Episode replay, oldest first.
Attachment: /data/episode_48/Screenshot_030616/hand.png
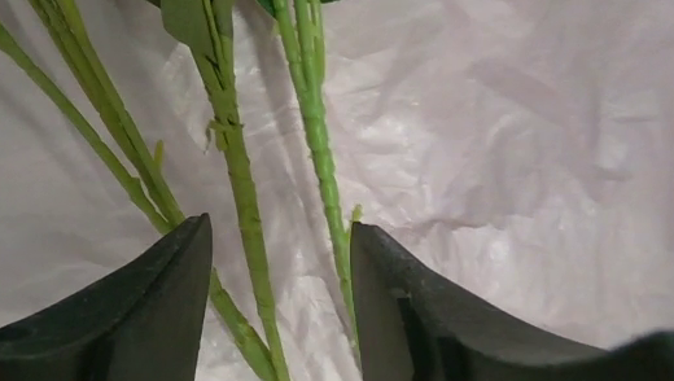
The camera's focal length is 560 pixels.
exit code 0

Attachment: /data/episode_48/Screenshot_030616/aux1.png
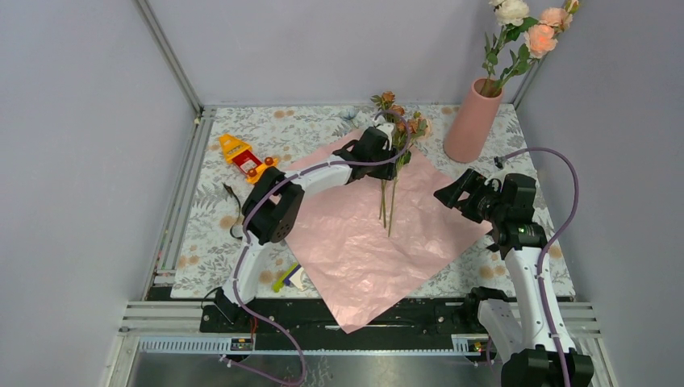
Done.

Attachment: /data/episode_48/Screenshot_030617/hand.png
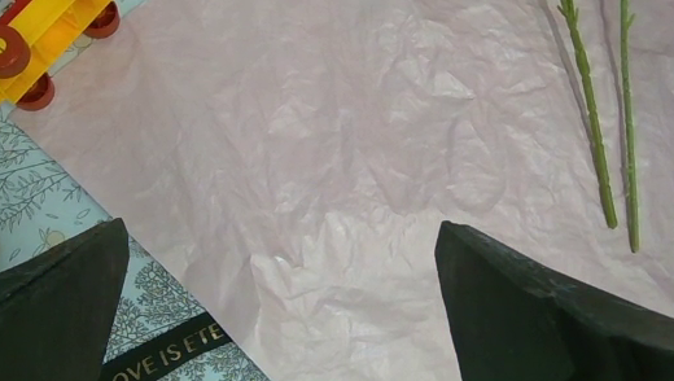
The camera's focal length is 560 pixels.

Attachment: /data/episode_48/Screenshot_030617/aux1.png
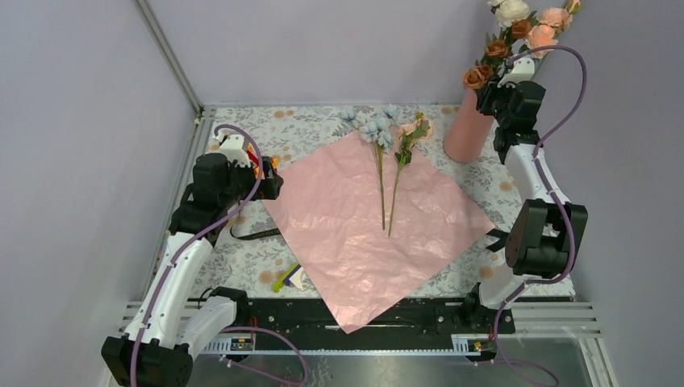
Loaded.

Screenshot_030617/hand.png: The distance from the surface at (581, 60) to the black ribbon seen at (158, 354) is 0.378m.
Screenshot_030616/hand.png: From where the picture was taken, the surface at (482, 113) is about 0.214m away.
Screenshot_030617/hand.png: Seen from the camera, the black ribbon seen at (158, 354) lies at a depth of 0.332m.
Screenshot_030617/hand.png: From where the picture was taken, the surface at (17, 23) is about 0.295m away.
